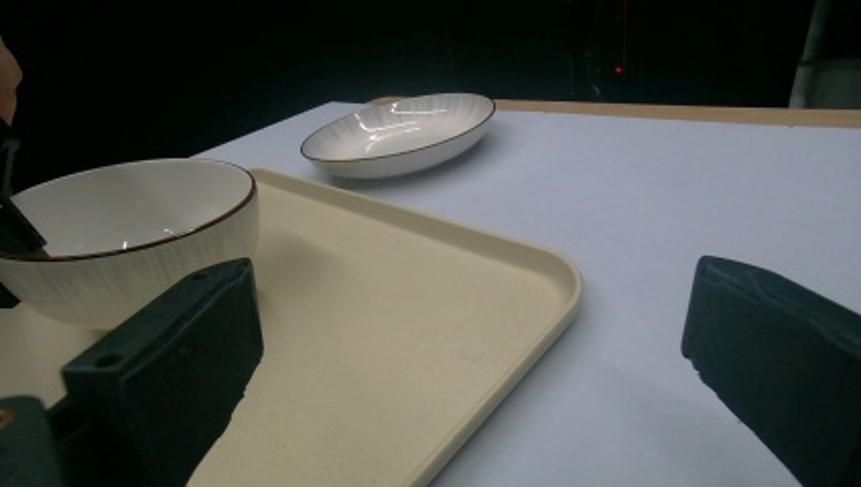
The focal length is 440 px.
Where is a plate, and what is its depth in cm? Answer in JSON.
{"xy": [401, 130], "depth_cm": 45.2}
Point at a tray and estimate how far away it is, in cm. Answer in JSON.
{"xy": [427, 305], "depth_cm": 21.5}
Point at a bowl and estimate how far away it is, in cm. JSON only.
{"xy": [130, 234], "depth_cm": 26.9}
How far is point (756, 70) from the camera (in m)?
1.432
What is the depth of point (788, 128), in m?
0.308
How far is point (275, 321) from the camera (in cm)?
23.0
